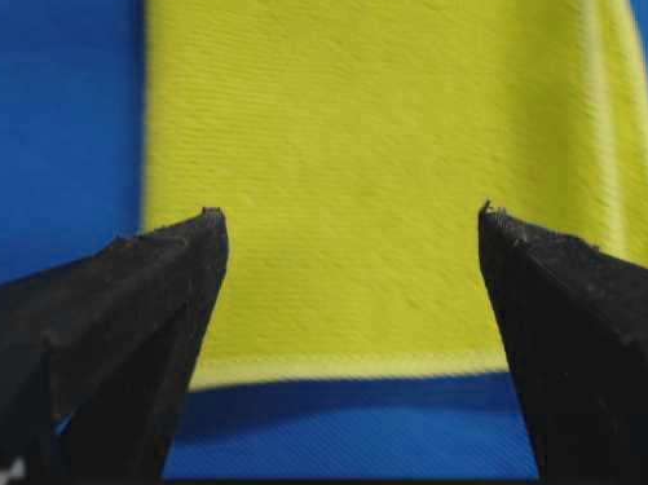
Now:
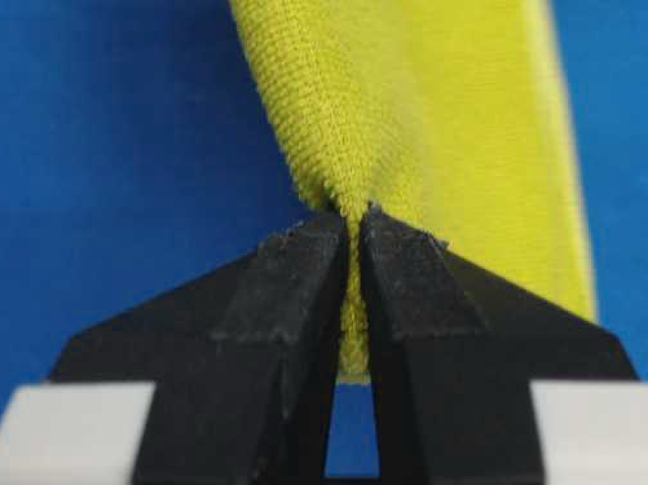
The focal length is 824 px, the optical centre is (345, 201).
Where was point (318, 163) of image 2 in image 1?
moved
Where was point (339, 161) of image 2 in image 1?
moved
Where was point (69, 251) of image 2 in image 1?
out of view
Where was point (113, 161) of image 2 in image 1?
out of view
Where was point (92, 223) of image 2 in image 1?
out of view
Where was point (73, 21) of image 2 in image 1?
out of view
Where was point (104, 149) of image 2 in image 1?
out of view
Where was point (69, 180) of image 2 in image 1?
out of view
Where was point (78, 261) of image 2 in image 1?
out of view
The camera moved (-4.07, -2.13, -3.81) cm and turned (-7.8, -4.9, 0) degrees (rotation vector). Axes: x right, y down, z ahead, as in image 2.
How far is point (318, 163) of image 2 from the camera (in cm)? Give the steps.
Same point in image 1: it moved, so can't triangulate
Estimated depth ≈ 16.2 cm
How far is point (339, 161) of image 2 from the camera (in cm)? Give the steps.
Same point in image 1: it moved, so can't triangulate
Estimated depth ≈ 16.2 cm
